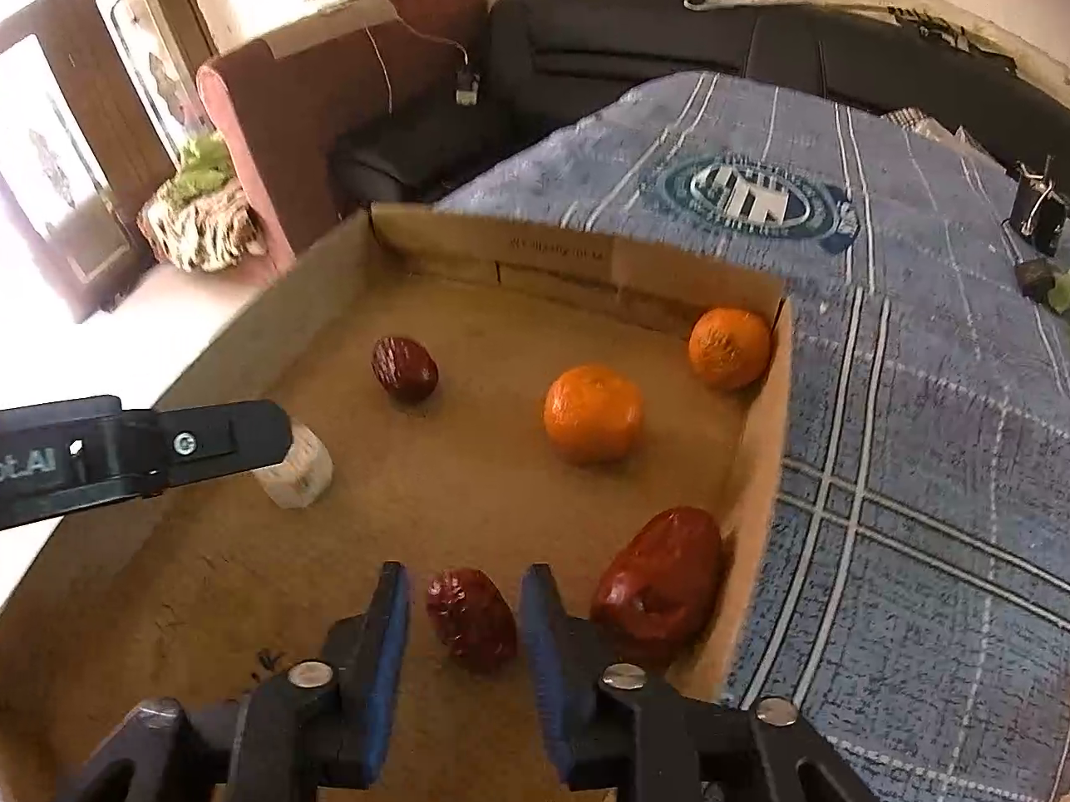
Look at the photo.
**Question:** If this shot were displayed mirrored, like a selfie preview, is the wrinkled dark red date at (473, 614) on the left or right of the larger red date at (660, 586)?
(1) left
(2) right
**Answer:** 2

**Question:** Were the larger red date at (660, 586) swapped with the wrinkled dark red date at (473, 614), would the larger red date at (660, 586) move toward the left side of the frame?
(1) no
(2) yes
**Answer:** 2

